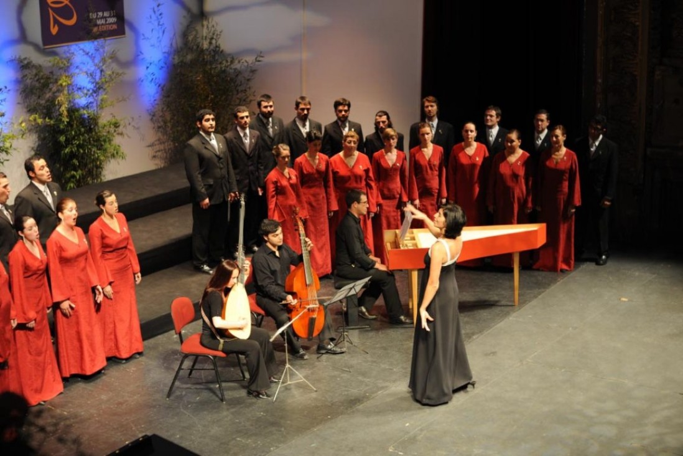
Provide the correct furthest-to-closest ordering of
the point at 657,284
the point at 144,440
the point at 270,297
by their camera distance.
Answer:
the point at 657,284 > the point at 270,297 > the point at 144,440

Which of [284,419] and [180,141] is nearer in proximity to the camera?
[284,419]

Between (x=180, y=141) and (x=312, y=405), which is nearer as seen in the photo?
(x=312, y=405)

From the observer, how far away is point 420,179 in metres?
9.13

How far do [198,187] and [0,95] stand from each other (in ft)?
7.91

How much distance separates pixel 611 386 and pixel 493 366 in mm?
838

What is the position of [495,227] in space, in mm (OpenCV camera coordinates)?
(1296, -3, 8258)

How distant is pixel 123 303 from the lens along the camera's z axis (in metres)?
7.27

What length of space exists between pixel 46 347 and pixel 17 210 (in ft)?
3.73

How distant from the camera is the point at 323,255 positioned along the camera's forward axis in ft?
29.9

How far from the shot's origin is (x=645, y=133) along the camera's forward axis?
9.83 meters

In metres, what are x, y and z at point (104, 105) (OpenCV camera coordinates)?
(-2.51, -1.29, 10.38)

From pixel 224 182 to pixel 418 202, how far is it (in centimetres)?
182

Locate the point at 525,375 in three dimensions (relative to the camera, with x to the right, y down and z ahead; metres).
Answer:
(1.29, 1.03, 6.88)

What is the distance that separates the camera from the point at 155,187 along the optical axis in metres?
10.2

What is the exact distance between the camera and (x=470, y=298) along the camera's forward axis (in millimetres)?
8508

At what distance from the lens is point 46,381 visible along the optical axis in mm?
6684

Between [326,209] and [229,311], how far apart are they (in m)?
2.70

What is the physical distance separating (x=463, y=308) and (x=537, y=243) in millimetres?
816

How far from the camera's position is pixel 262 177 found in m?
9.30

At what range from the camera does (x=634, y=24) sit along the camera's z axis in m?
9.56

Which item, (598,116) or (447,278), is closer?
(447,278)

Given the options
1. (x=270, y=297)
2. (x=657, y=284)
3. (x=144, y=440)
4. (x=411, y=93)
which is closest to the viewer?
(x=144, y=440)
